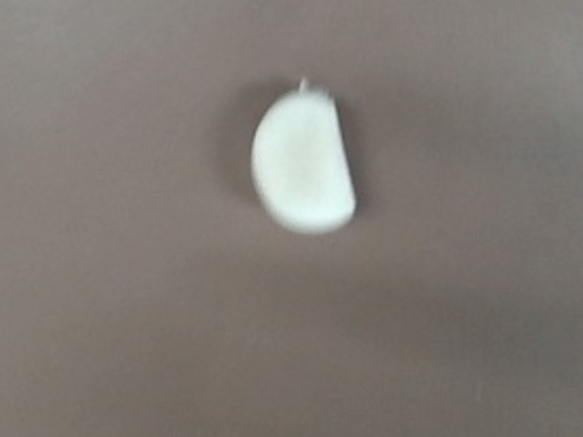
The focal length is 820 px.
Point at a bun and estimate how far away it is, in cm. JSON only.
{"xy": [305, 163], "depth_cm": 36.8}
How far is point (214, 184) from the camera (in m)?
0.405
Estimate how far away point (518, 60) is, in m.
0.390
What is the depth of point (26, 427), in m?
0.435
